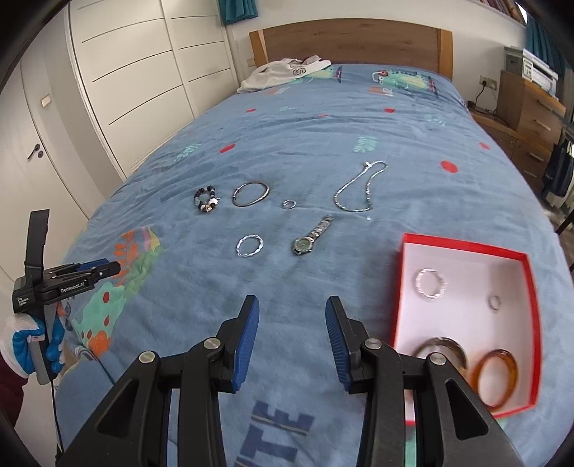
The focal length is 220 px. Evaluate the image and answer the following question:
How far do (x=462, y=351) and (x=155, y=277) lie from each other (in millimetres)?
435

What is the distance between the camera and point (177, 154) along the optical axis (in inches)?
24.50

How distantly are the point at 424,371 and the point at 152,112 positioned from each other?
1.545 metres

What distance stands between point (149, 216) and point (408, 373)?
515mm

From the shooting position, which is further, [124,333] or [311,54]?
[311,54]

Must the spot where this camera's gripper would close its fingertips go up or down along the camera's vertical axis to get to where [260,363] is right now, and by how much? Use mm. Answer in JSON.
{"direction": "down", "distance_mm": 88}

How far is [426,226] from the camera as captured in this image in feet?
0.931

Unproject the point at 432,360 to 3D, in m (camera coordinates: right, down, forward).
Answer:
(0.053, 0.044, 0.063)

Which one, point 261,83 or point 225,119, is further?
point 261,83

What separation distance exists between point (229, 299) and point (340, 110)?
69.4 centimetres

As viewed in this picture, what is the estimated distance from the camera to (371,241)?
27.7 cm

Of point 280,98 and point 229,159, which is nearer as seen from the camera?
point 229,159

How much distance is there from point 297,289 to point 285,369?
0.306 feet

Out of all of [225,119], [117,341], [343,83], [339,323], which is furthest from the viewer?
[343,83]

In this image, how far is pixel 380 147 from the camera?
1.456ft

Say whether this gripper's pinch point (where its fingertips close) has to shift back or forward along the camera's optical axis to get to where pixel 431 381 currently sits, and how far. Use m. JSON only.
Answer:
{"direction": "back", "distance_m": 0.075}

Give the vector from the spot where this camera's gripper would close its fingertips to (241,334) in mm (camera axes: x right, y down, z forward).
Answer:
(-21, 0, -47)

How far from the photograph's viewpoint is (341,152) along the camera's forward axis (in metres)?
0.440

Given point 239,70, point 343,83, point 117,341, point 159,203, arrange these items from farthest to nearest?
point 239,70 → point 343,83 → point 159,203 → point 117,341

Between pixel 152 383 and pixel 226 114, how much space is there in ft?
3.387

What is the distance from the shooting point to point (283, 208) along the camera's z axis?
348mm

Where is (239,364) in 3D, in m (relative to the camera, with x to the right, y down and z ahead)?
(-0.019, 0.043, 0.070)

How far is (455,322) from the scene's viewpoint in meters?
0.192

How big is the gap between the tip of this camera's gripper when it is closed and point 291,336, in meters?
0.110

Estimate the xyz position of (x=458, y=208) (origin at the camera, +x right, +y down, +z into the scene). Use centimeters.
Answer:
(28.1, -6.1, 29.2)

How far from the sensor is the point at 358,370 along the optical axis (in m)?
0.068

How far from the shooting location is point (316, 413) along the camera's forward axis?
16.7cm
